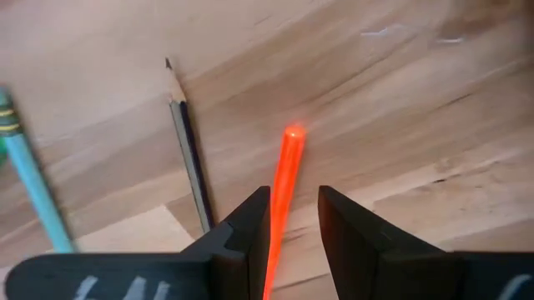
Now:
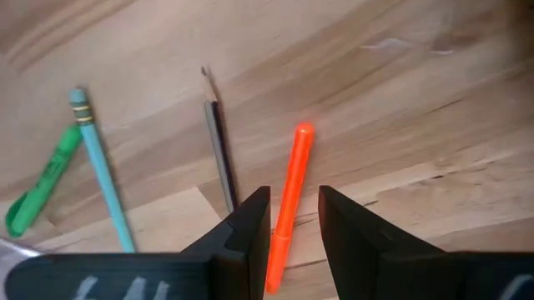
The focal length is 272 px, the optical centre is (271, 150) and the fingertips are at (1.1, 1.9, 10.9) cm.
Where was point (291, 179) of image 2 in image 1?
[279, 190]
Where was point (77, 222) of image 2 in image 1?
[10, 258]
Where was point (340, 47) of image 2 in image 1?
[337, 34]
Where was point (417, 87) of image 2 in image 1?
[425, 80]
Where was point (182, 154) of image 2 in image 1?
[144, 167]
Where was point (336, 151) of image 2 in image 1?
[330, 156]
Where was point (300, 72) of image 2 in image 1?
[289, 64]
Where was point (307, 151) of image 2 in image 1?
[297, 157]
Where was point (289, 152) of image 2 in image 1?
[276, 160]
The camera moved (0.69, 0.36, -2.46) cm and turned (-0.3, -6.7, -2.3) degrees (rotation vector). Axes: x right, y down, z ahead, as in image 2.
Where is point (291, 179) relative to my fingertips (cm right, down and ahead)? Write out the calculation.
Same point in image 1: (279, 190)
Lens distortion: small
With the camera's turn undone = (279, 190) rotated by (0.3, 6.7, 2.3) degrees = (309, 190)
Parallax in x = 309 - 291 = 18 px
Pixels from centre = 309 - 271 = 38 px
Depth = (focal length * move right - pixels from centre * move ahead) / parallax = (272 * 0.69 - 38 * (-2.46)) / 18 = (187.68 - (-93.48)) / 18 = 281.16 / 18 = 15.6 cm
Right of the camera = (x - centre x) * depth / focal length = (291 - 271) * 15.6 / 272 = 1.1 cm
Down from the camera = (y - centre y) * depth / focal length = (179 - 150) * 15.6 / 272 = 1.7 cm
Offset = (right, down, depth) - fingertips = (1.1, 1.7, 15.6) - (1.1, 1.9, 10.9) = (0.0, -0.2, 4.7) cm
Between the fingers? no
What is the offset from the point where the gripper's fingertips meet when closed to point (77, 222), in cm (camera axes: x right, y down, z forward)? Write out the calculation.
Same point in image 1: (10, 258)
Lens distortion: small
With the camera's turn undone = (10, 258) rotated by (0.3, 6.7, 2.3) degrees = (62, 237)
Parallax in x = 62 - 77 = -15 px
Pixels from centre = 62 - 271 = -209 px
Depth = (focal length * move right - pixels from centre * move ahead) / parallax = (272 * 0.69 - (-209) * (-2.46)) / (-15) = (187.68 - 514.14) / (-15) = -326.46 / (-15) = 21.8 cm
Right of the camera: about -15.9 cm
Down from the camera: about 5.9 cm
Offset = (right, down, depth) - fingertips = (-15.9, 5.9, 21.8) - (1.1, 1.9, 10.9) = (-17.0, 4.0, 10.9) cm
Between the fingers? no
